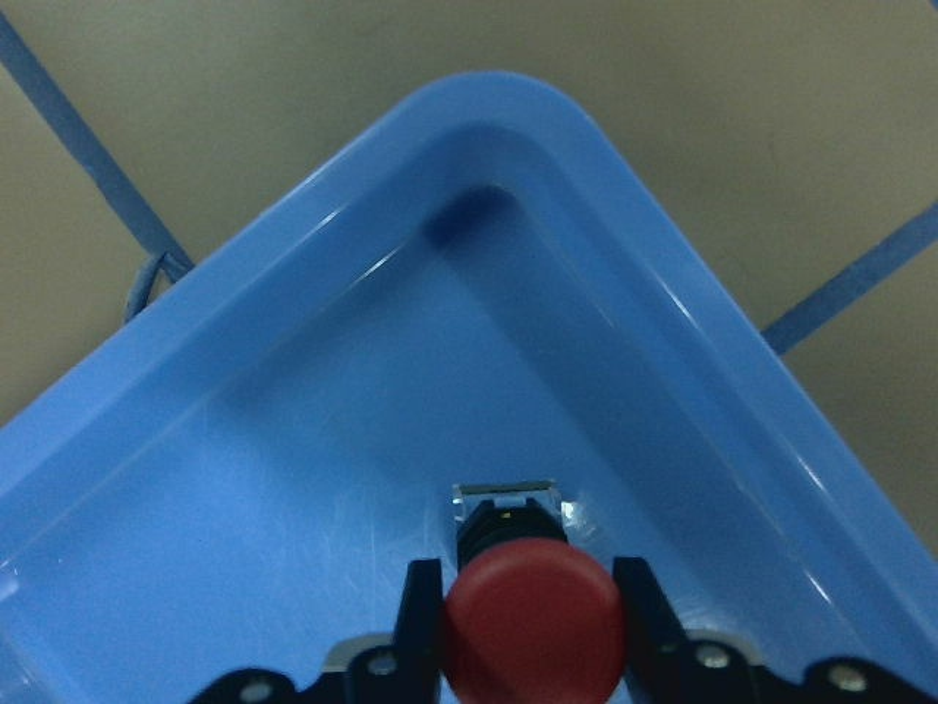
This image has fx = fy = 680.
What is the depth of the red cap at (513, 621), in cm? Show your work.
True size: about 3.5 cm
Edges: (444, 621), (623, 621)
Size in pixels = 623 - 444 = 179 px
Depth = focal length * true size / size in pixels = 680 * 3.5 / 179 = 13.3 cm
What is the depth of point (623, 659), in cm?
13.4
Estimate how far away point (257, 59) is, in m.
0.238
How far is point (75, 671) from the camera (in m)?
0.221
